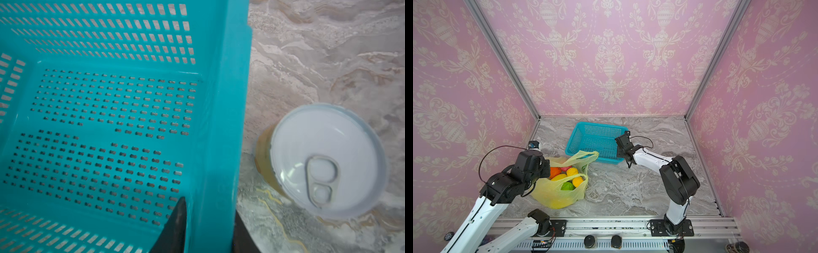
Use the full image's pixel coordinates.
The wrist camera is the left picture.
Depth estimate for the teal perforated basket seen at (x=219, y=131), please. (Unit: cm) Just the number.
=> 6.6
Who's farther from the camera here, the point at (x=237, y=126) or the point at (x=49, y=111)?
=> point at (x=49, y=111)
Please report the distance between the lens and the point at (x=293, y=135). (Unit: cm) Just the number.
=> 10.7
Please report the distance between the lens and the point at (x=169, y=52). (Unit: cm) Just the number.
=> 16.8
